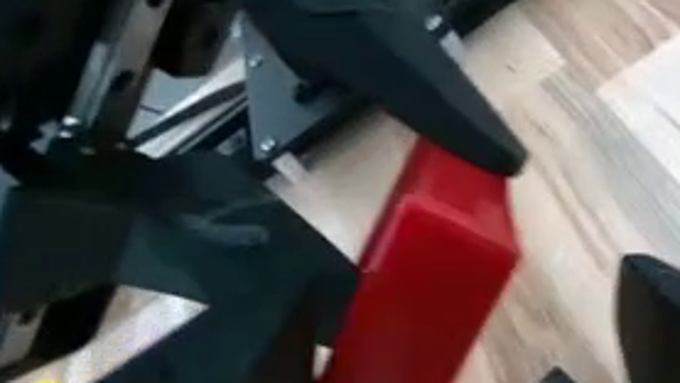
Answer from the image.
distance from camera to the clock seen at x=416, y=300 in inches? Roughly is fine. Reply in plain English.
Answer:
Approximately 4 in.
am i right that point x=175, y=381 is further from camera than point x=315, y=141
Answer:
No
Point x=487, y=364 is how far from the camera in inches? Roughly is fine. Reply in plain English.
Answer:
Maybe 11 in.
